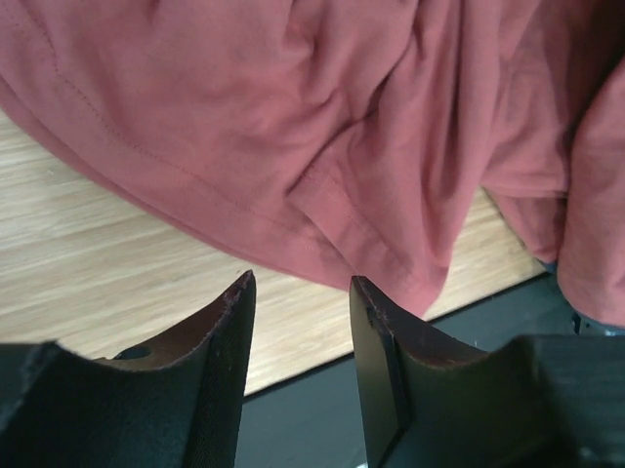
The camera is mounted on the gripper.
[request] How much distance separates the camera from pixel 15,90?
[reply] 14 centimeters
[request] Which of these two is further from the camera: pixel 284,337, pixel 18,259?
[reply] pixel 284,337
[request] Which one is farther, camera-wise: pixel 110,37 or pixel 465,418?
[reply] pixel 110,37
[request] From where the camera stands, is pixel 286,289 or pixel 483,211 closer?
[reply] pixel 286,289
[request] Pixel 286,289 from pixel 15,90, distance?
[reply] 15 centimeters
